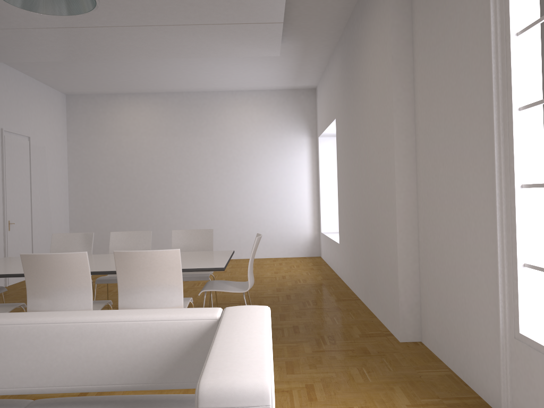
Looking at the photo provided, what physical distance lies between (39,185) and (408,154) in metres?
6.96

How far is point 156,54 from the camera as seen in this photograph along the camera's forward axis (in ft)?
21.8

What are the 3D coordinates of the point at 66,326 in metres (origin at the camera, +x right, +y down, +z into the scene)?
(-0.75, 0.48, 1.72)

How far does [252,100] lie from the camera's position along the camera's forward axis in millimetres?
9799

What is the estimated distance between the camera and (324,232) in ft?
30.9

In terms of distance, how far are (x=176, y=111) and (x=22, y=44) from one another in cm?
393

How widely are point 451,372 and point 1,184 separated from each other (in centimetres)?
687

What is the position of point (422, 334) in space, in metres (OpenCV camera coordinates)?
(1.28, 1.20, 4.01)

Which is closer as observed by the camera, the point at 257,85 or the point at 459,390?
the point at 459,390

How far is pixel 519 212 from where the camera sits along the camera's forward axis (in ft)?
8.09

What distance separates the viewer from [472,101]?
2.93m

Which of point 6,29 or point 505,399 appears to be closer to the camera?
point 505,399

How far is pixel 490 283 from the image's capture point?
2.76m

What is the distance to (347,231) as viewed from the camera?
6482 millimetres

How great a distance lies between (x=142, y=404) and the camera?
1.76m

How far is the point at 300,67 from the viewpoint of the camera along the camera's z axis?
8.15 meters

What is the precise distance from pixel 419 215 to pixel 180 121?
6802 millimetres

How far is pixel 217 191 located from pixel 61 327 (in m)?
8.09

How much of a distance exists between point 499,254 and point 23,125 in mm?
7821

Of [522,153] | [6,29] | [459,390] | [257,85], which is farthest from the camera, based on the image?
[257,85]

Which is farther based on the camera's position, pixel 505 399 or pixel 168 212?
pixel 168 212

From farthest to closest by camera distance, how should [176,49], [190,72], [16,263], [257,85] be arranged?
[257,85]
[190,72]
[176,49]
[16,263]

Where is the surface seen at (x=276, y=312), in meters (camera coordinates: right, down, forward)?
(0.05, 1.31, 5.19)
